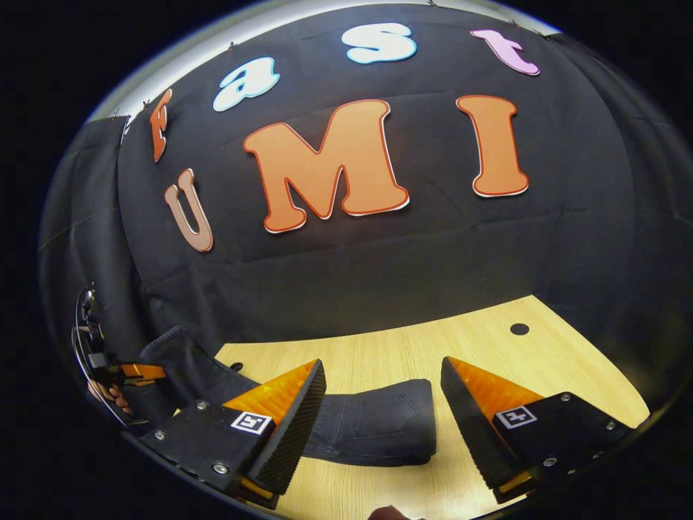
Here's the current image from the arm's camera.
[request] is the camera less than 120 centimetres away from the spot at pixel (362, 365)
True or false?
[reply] True.
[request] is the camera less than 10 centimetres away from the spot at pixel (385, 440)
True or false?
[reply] False.
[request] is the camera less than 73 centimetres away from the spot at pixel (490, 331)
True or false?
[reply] True.
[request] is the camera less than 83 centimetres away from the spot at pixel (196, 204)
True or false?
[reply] True.
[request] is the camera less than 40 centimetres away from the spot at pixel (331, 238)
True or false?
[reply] False.
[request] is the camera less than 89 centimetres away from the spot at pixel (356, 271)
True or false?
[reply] True.
